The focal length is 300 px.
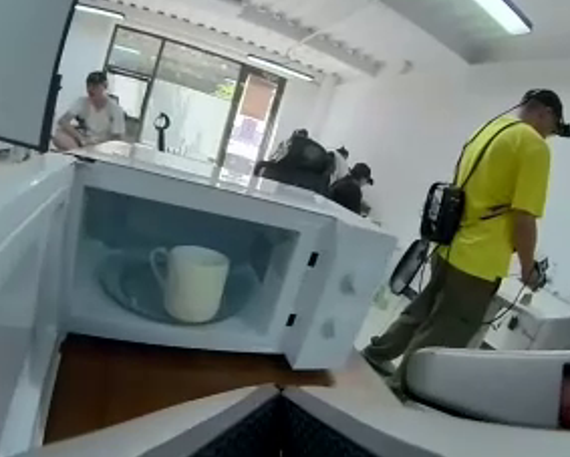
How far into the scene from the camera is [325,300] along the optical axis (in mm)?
432

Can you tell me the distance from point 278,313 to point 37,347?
0.320m

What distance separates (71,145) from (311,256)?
2944 millimetres

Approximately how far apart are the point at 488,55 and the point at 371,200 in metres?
2.372

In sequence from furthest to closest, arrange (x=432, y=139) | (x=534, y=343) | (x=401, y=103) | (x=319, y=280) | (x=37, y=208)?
(x=401, y=103), (x=432, y=139), (x=534, y=343), (x=319, y=280), (x=37, y=208)

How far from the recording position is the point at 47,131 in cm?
106.7

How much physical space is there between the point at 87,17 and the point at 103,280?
5.595m

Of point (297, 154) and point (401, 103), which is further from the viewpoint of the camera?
point (401, 103)

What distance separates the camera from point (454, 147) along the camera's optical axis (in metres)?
3.156

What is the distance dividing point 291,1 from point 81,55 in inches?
132.07

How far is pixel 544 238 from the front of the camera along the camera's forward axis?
214.2cm

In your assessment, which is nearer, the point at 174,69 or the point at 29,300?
the point at 29,300

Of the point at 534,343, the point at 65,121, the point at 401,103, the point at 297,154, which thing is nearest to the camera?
the point at 297,154

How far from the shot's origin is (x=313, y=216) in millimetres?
416

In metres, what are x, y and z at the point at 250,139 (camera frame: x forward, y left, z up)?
(5.131, 0.593, 1.542)

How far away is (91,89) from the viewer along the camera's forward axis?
244.7 cm

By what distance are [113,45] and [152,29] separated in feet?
2.239

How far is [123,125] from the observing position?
9.098ft

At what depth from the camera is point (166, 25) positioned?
168.80 inches

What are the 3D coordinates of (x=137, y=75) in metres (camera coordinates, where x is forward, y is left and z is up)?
(4.396, 2.408, 2.523)

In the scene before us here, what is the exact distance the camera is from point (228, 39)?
4.618 meters

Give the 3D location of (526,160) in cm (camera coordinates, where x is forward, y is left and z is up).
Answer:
(98.8, -94.0, 26.7)

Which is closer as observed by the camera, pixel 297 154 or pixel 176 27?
pixel 297 154
